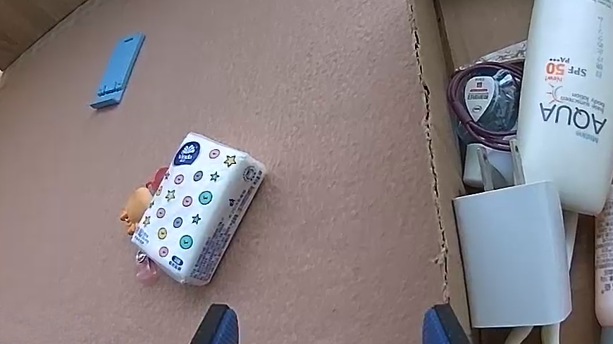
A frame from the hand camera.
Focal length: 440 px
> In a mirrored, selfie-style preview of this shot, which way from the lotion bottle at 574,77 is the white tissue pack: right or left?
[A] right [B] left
[A] right
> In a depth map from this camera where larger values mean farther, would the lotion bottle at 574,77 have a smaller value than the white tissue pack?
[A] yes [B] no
[A] yes
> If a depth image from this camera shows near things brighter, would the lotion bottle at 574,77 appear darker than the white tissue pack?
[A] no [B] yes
[A] no
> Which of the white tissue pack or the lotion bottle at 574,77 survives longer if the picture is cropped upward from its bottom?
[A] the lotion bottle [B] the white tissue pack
[A] the lotion bottle
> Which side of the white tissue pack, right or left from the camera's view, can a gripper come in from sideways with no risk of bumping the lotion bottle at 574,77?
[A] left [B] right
[A] left
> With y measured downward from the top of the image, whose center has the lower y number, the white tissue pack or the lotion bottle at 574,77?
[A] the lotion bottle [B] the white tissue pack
[A] the lotion bottle
